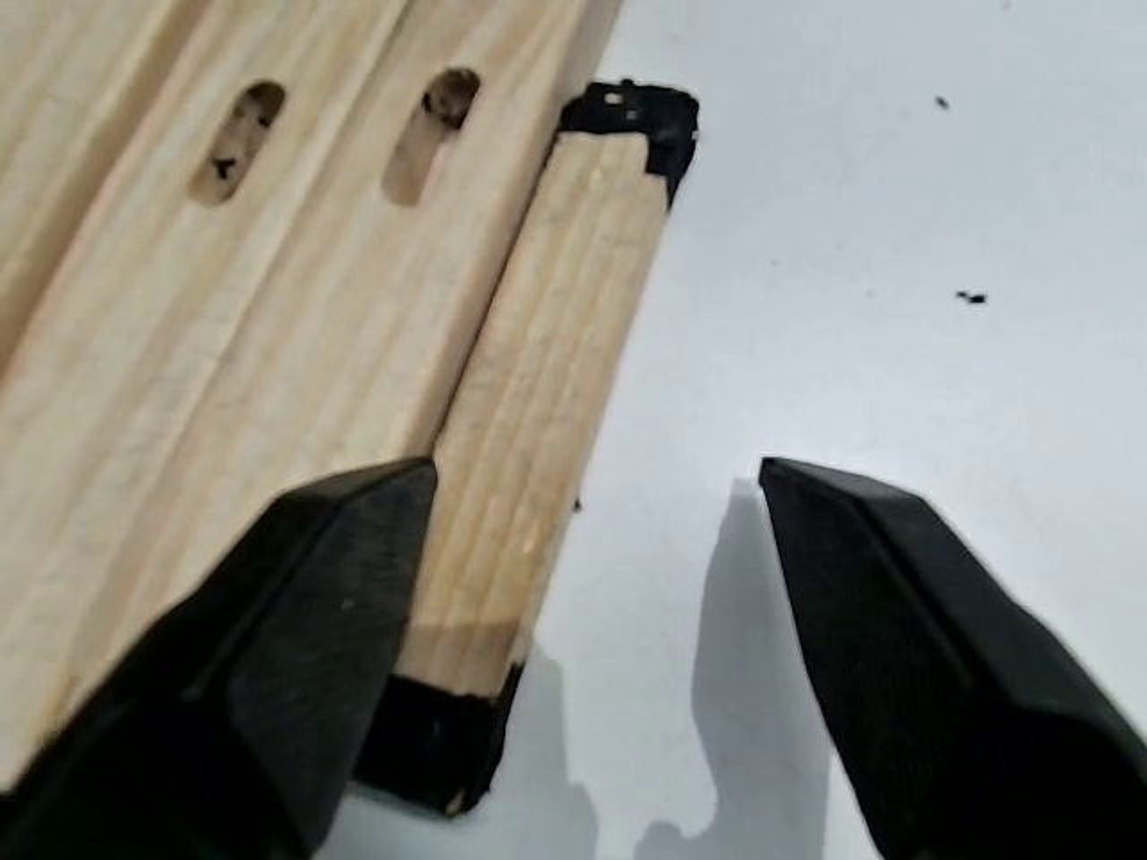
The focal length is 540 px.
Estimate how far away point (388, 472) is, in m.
0.081
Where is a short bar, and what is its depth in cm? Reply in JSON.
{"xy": [536, 412], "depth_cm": 10.6}
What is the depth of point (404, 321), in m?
0.105
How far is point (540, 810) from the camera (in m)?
0.093
